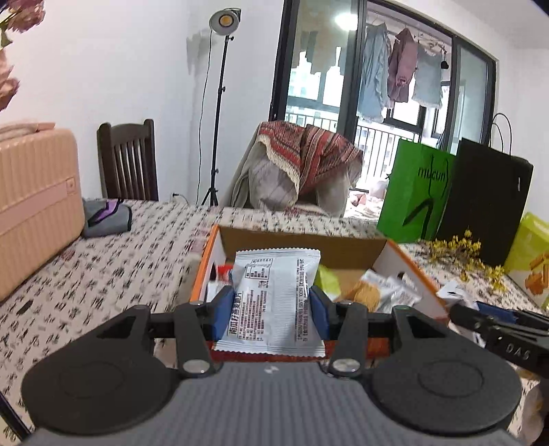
Prompt: Between the golden biscuit at (365, 291) and the spot at pixel (71, 161), which is at greater depth?
A: the golden biscuit at (365, 291) B: the spot at pixel (71, 161)
Response: B

Prompt: Next: the patterned tablecloth at (113, 261) or the spot at pixel (366, 109), which is closer to the camera?
A: the spot at pixel (366, 109) B: the patterned tablecloth at (113, 261)
Response: B

Prompt: Say the depth of the spot at pixel (305, 56).
A: 4.41 metres B: 1.21 metres C: 2.31 metres
Response: C

Prompt: The spot at pixel (404, 81) and the spot at pixel (380, 396): which of them is farther from the lens?
A: the spot at pixel (380, 396) B: the spot at pixel (404, 81)
Response: B

Prompt: Quick sanity check: the spot at pixel (408, 184) more than 1.2 metres out from the camera?
A: Yes B: No
Response: B

Prompt: What depth would a depth sensor at the camera report for the spot at pixel (146, 407)?
A: 0.04 metres B: 0.07 metres
Response: A

